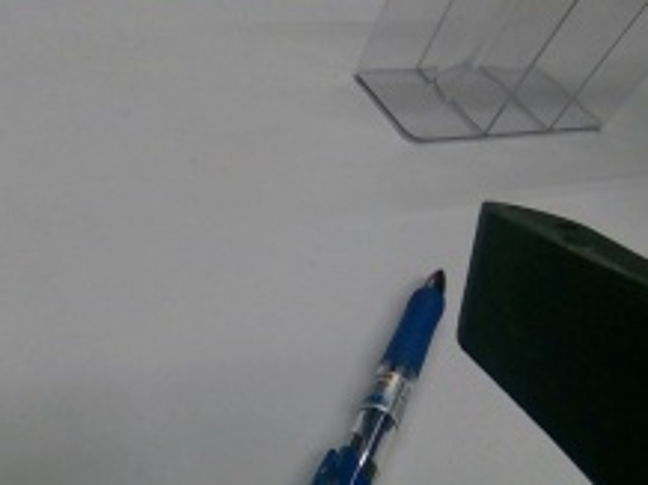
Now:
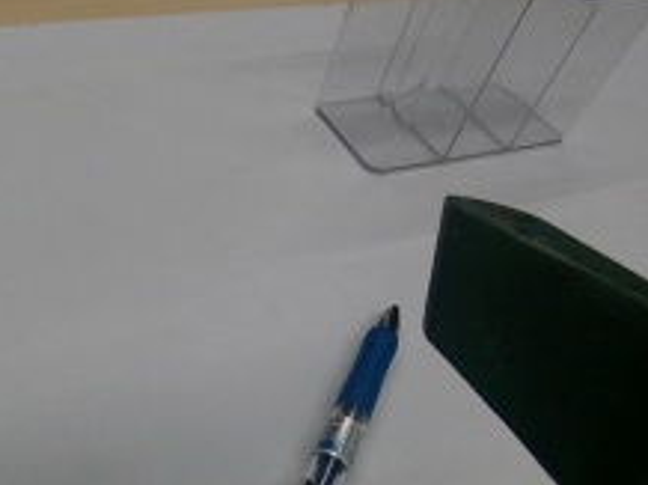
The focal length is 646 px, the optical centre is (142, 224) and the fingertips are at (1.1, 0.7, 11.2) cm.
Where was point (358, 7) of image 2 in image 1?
out of view
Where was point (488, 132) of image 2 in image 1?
[530, 113]
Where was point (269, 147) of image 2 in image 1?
[307, 109]
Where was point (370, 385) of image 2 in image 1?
[417, 345]
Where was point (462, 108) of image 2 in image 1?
[504, 89]
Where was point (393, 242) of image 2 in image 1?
[435, 211]
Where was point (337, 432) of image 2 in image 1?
[386, 388]
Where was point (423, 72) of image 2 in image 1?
[469, 49]
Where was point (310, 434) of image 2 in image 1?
[354, 391]
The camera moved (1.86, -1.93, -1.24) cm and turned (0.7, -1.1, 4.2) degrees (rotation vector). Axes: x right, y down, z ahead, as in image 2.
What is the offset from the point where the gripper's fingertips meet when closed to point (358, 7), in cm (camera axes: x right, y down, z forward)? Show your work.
In image 1: out of view, so can't triangulate
Depth ≈ 29.6 cm
Right of the camera = (x - centre x) × depth / focal length = (358 - 142) × 29.6 / 646 = 9.9 cm
Down from the camera = (y - centre y) × depth / focal length = (7 - 224) × 29.6 / 646 = -9.9 cm
Offset = (right, down, depth) - fingertips = (9.9, -9.9, 29.6) - (1.1, 0.7, 11.2) = (8.8, -10.6, 18.4) cm
Between the fingers? no
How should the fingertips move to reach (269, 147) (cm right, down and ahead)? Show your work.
In image 1: (307, 109)
Lens distortion: small
Corrected for the turn = (307, 109) rotated by (-0.7, 1.1, -4.2) degrees = (311, 104)
Disparity in y = 104 - 147 = -43 px
Pixels from centre = 104 - 224 = -120 px
Depth = (focal length × move down - pixels from centre × move ahead) / disparity = (646 × (-1.93) - (-120) × (-1.24)) / (-43) = (-1246.78 - 148.8) / (-43) = -1395.58 / (-43) = 32.5 cm
Right of the camera = (x - centre x) × depth / focal length = (269 - 142) × 32.5 / 646 = 6.4 cm
Down from the camera = (y - centre y) × depth / focal length = (147 - 224) × 32.5 / 646 = -3.9 cm
Offset = (right, down, depth) - fingertips = (6.4, -3.9, 32.5) - (1.1, 0.7, 11.2) = (5.3, -4.6, 21.3) cm
Between the fingers? no
